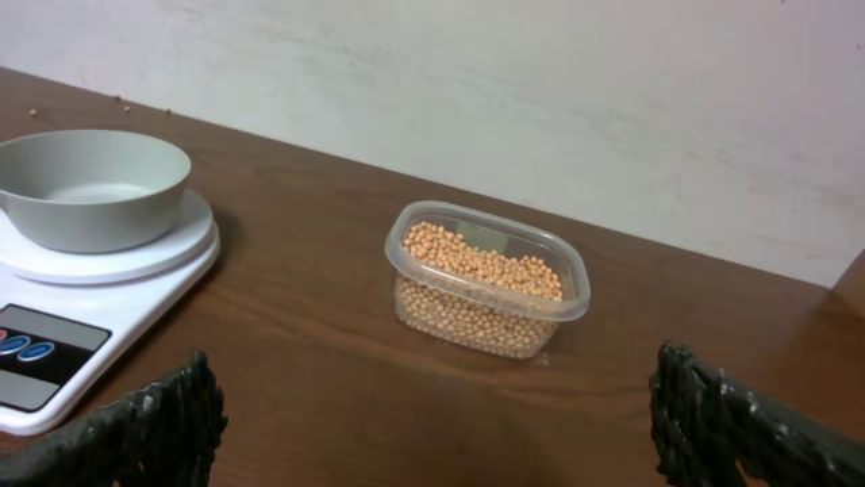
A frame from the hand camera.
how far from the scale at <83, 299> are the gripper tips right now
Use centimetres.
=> 28.4 centimetres
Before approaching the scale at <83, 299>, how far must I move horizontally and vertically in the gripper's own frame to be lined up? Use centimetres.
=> left: 22.0 centimetres, down: 7.7 centimetres
